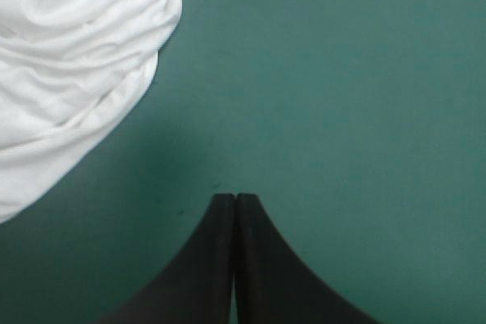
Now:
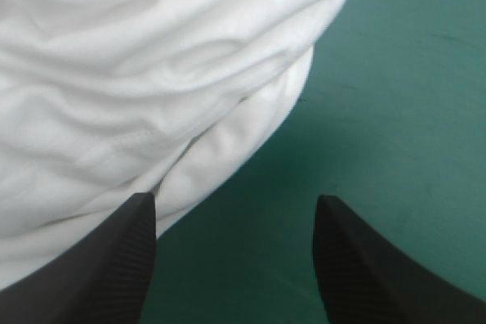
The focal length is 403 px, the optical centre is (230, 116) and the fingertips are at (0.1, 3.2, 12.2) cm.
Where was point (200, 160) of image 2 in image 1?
[103, 108]
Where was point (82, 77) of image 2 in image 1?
[48, 63]
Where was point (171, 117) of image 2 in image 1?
[87, 81]
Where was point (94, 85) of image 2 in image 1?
[51, 64]
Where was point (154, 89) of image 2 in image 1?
[79, 65]
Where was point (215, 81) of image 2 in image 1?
[107, 63]
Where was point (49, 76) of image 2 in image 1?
[31, 61]
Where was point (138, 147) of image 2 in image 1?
[71, 98]
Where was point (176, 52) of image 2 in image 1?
[89, 49]
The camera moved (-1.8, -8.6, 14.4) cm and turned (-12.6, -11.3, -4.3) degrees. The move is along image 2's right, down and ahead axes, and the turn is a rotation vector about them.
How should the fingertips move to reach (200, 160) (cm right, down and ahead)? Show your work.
Match in image 1: (103, 108)
Lens distortion: small
Without the rotation = (103, 108) rotated by (12.6, 11.3, 4.3) degrees = (188, 13)
Disparity in y = 13 - 160 = -147 px
Pixels from centre = 13 - 116 = -103 px
Depth = (focal length · move down - pixels from centre · move ahead) / disparity = (403 · (-8.6) - (-103) · 14.4) / (-147) = (-3465.8 - (-1483.2)) / (-147) = -1982.6 / (-147) = 13.5 cm
Right of the camera = (x - centre x) · depth / focal length = (200 - 230) · 13.5 / 403 = -1.0 cm
Down from the camera = (y - centre y) · depth / focal length = (160 - 116) · 13.5 / 403 = 1.5 cm
Offset = (right, down, depth) - fingertips = (-1.0, 1.5, 13.5) - (0.1, 3.2, 12.2) = (-1.1, -1.7, 1.3) cm
Would the fingertips close on that exact spot? no
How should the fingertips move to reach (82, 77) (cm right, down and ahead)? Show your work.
Match in image 1: (48, 63)
Lens distortion: small
Without the rotation = (48, 63) rotated by (12.6, 11.3, 4.3) degrees = (137, -36)
Disparity in y = -36 - 77 = -113 px
Pixels from centre = -36 - 116 = -152 px
Depth = (focal length · move down - pixels from centre · move ahead) / disparity = (403 · (-8.6) - (-152) · 14.4) / (-113) = (-3465.8 - (-2188.8)) / (-113) = -1277 / (-113) = 11.3 cm
Right of the camera = (x - centre x) · depth / focal length = (82 - 230) · 11.3 / 403 = -4.1 cm
Down from the camera = (y - centre y) · depth / focal length = (77 - 116) · 11.3 / 403 = -1.1 cm
Offset = (right, down, depth) - fingertips = (-4.1, -1.1, 11.3) - (0.1, 3.2, 12.2) = (-4.2, -4.3, -0.9) cm
Would the fingertips close on that exact spot? no
